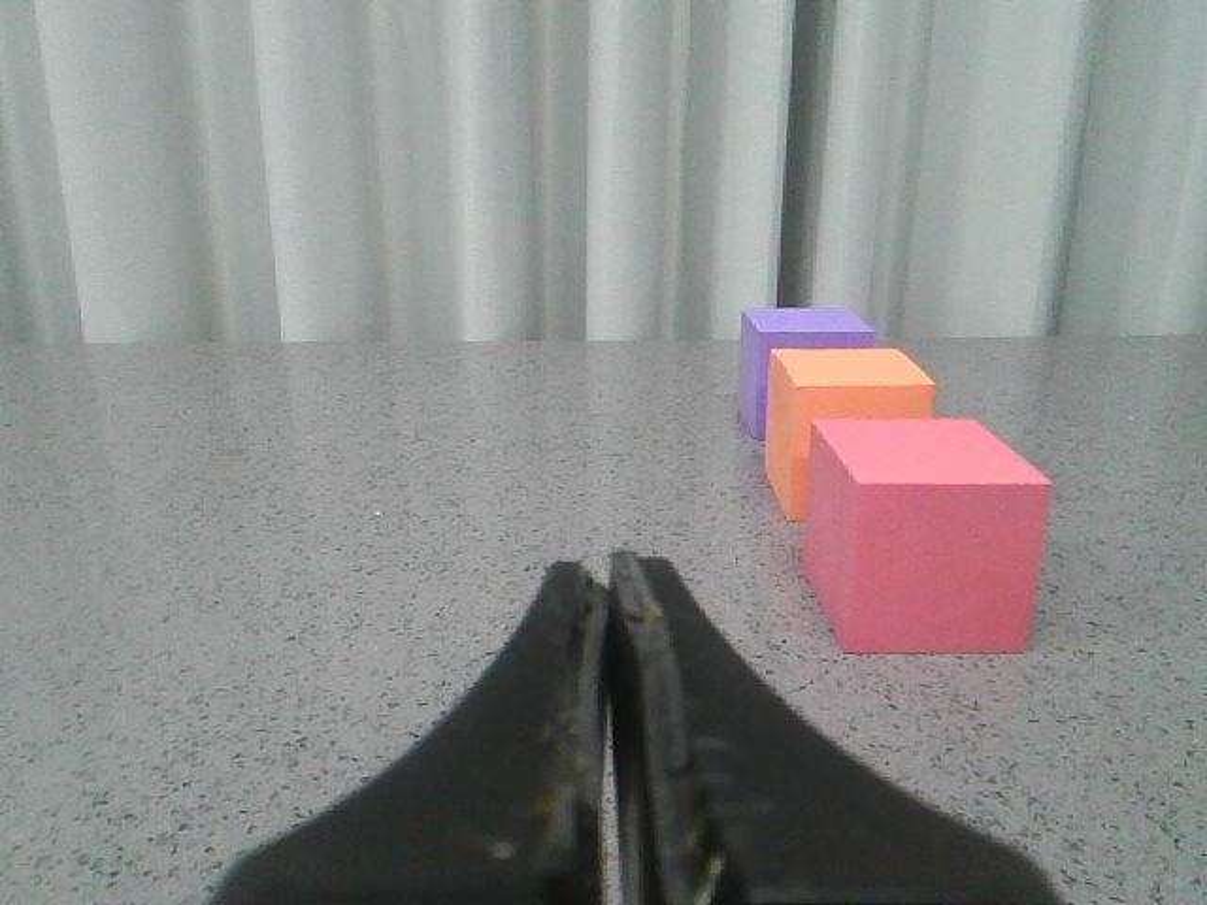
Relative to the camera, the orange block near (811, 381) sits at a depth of 38.2 cm.
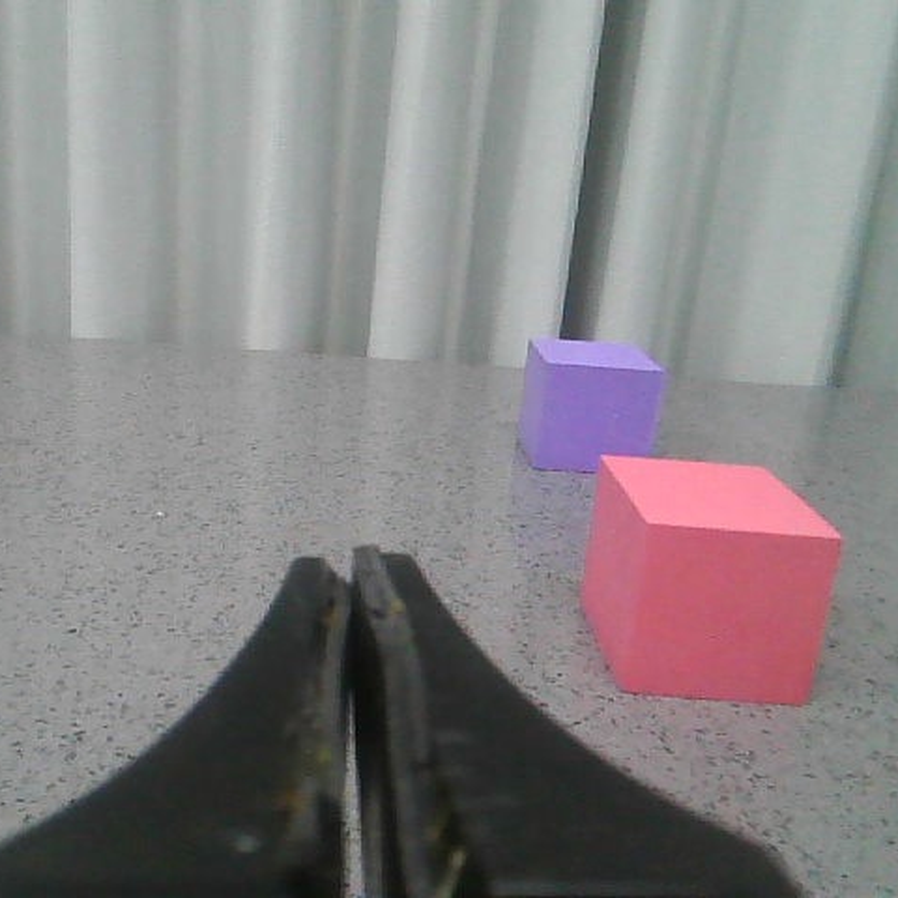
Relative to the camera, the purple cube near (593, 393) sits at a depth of 47.5 cm.
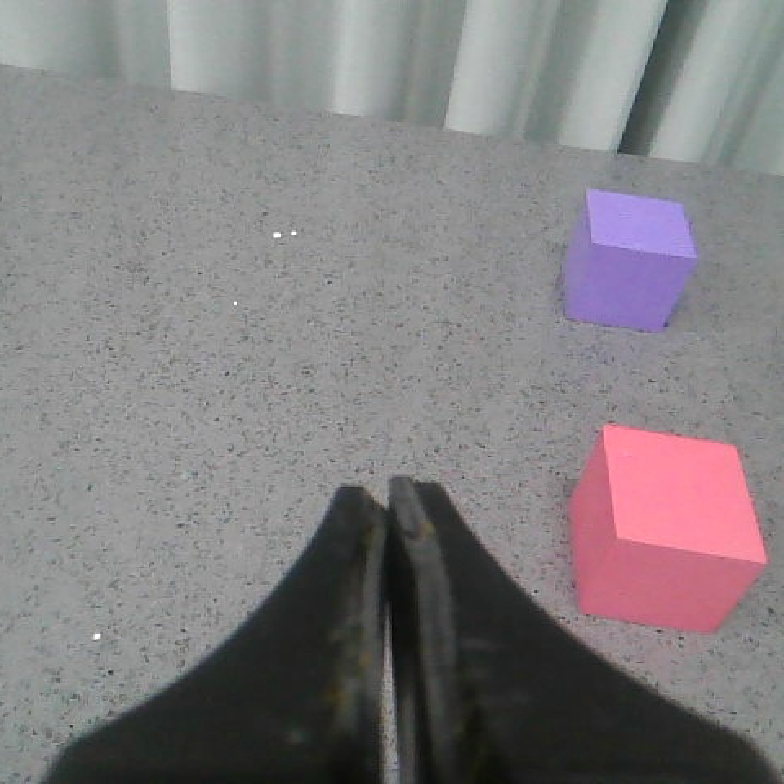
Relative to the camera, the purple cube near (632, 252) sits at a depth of 45.9 cm.
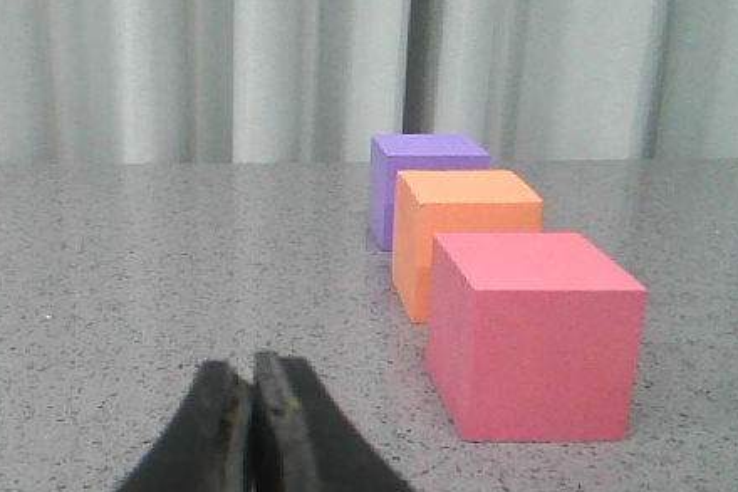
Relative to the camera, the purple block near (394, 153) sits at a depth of 48.1 cm.
